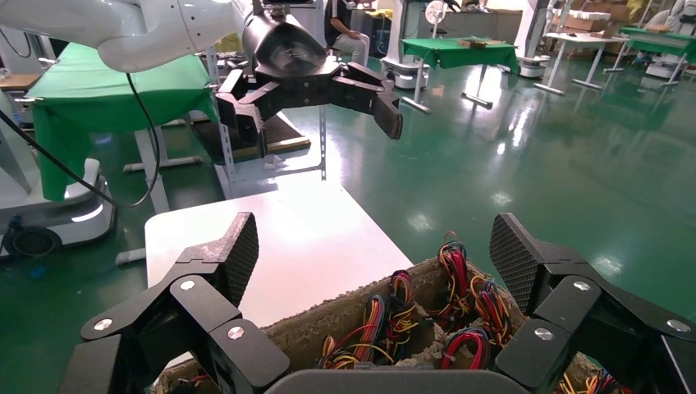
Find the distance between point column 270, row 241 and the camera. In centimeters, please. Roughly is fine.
About 88 centimeters.

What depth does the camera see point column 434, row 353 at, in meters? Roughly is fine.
0.40 meters.

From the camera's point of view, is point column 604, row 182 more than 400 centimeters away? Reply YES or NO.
NO.

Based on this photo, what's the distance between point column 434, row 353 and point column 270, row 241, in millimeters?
I get 561 millimeters.

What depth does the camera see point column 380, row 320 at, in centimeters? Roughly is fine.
Depth: 41 centimeters.

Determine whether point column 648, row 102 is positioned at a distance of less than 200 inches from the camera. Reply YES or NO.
YES.

